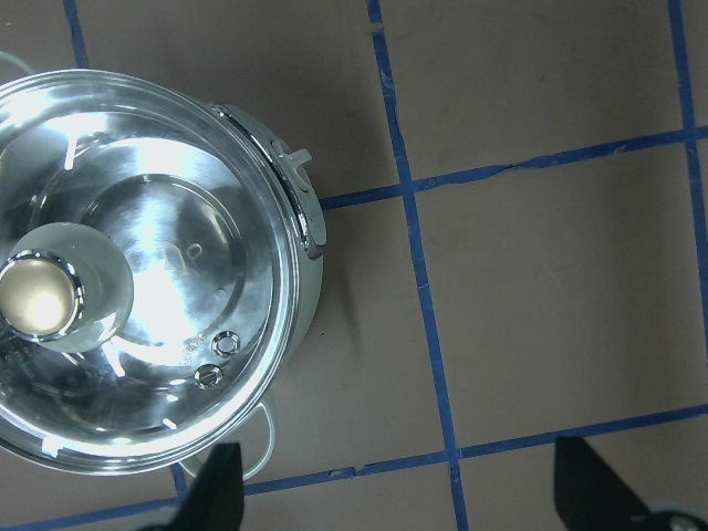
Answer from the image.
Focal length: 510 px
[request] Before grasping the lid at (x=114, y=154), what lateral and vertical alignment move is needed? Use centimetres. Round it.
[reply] left: 18 / up: 11
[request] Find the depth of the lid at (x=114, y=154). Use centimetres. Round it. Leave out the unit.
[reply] 35
